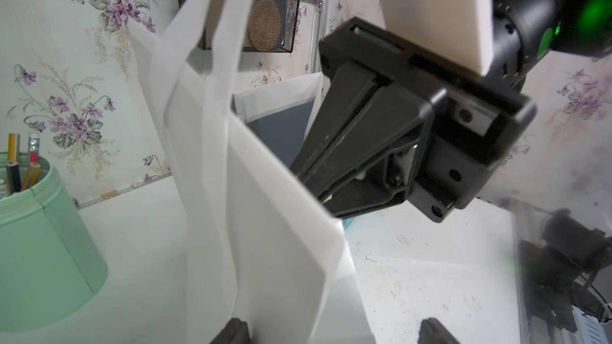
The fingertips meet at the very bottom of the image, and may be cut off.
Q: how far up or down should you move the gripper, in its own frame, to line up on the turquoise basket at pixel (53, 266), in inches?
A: 4 in down
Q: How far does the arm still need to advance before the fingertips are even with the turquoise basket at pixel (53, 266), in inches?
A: around 5 in
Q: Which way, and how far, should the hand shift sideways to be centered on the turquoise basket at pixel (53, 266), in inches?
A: 12 in to the left
